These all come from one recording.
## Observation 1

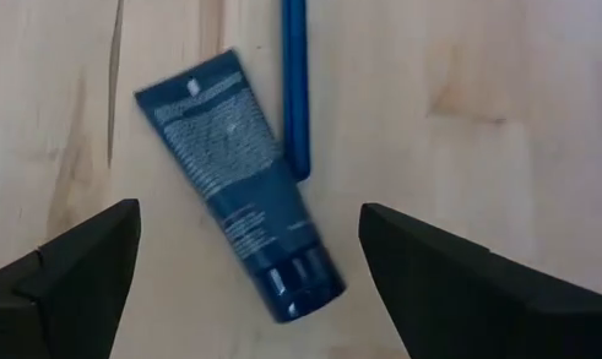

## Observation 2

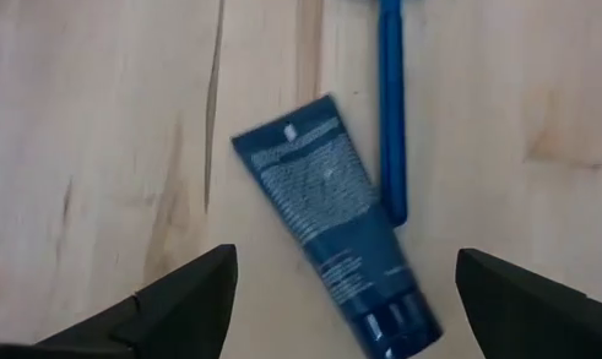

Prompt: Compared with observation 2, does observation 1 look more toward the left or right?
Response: Right

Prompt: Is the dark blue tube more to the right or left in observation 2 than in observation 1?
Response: Right

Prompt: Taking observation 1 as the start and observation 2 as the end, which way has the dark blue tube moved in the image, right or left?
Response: Right

